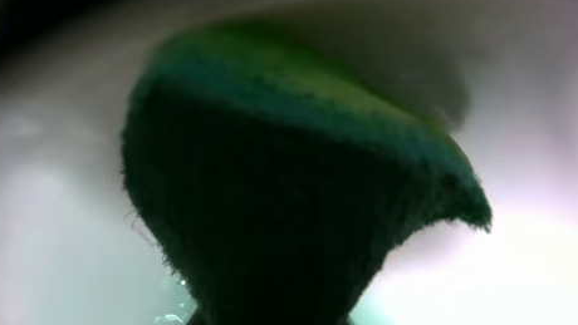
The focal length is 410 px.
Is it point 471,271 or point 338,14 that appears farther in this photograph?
point 471,271

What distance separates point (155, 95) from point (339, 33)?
33 millimetres

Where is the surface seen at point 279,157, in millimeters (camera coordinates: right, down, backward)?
(-2, -1, -64)

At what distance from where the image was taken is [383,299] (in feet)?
0.338

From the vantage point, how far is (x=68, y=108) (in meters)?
0.071

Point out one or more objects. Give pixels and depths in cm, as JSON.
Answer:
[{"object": "green sponge", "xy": [289, 165], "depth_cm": 6.4}, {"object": "white plate", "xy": [566, 165], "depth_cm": 8.9}]

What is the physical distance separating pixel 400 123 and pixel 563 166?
0.042 m

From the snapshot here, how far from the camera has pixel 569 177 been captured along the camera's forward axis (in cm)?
9.1

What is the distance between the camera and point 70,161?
7.6cm

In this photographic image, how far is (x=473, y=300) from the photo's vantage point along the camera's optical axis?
0.349 feet

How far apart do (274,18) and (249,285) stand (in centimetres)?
4.3

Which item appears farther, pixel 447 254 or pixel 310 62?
pixel 447 254

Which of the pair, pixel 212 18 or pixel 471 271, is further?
pixel 471 271

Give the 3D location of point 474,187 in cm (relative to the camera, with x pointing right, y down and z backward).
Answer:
(3.8, 0.5, -8.6)

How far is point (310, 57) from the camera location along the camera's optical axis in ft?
0.228

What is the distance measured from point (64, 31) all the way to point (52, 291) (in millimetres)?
62

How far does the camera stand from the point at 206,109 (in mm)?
64

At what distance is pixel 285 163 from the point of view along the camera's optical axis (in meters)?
0.064
